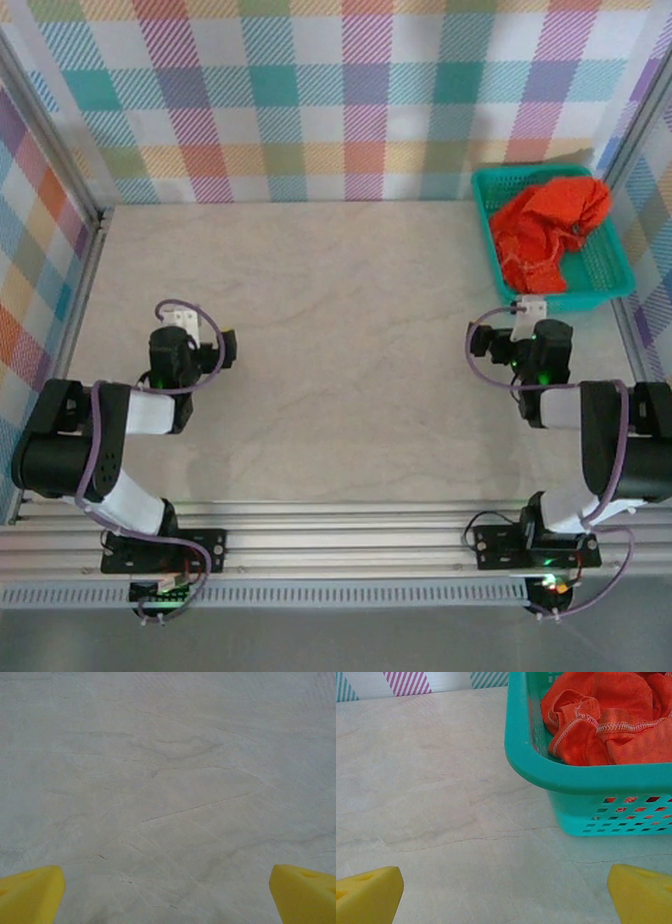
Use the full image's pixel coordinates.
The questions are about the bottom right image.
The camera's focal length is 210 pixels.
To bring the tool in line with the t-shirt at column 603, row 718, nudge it right.
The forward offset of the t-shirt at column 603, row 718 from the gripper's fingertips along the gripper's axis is 12.6 cm.
